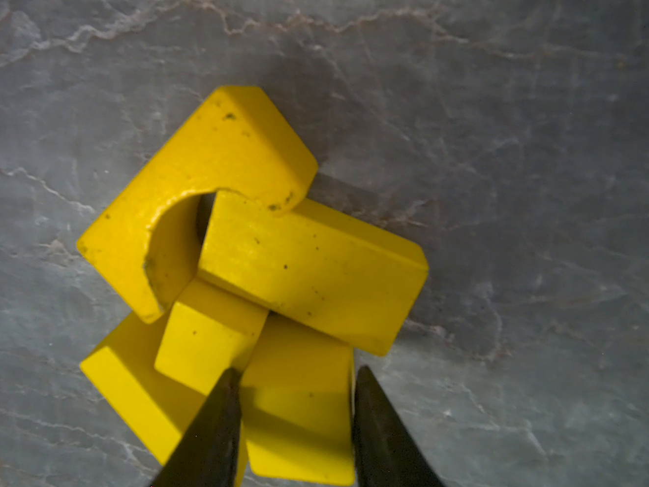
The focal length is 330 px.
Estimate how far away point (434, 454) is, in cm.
12.1
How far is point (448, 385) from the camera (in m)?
0.112
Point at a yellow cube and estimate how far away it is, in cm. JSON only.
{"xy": [213, 328], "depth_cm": 9.1}
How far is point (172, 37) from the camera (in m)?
0.096
